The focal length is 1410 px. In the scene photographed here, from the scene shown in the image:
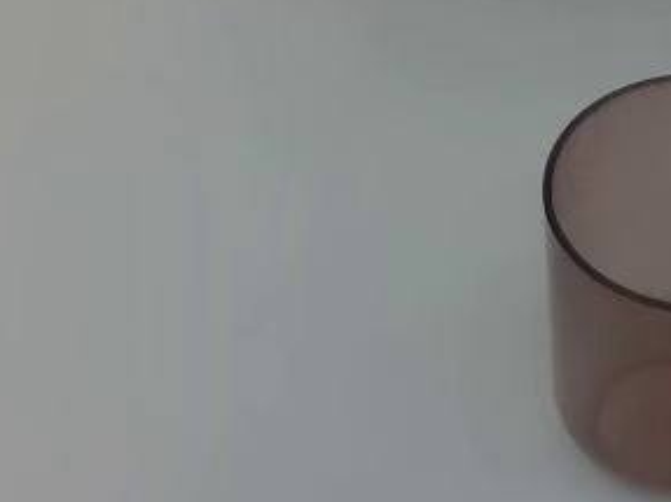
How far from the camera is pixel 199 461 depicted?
375mm

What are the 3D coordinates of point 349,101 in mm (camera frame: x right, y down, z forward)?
(4, -47, 447)

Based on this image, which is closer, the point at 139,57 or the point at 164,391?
the point at 164,391

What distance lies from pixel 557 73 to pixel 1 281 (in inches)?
7.09

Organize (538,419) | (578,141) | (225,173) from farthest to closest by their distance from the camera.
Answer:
(225,173) → (538,419) → (578,141)

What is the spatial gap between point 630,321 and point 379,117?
0.170 m

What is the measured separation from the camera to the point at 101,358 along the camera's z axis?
1.310ft

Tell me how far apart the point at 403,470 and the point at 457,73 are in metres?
0.142

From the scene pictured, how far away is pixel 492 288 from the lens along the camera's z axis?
396 mm

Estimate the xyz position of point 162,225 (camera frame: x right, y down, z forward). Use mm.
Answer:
(-52, -8, 426)

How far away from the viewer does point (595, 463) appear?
0.355m

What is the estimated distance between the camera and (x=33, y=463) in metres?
0.381

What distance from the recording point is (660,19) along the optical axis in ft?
1.469

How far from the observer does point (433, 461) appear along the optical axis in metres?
0.365

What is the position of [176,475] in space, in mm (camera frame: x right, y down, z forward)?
(-42, 59, 374)

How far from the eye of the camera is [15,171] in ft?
1.461

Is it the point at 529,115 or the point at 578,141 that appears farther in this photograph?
the point at 529,115

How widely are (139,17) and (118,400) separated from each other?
0.491 feet

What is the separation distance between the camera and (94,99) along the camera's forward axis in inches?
18.13

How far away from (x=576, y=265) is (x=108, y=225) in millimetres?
184

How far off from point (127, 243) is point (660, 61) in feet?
0.561

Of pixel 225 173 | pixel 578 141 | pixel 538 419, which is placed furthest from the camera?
pixel 225 173

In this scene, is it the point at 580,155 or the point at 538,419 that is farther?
the point at 538,419
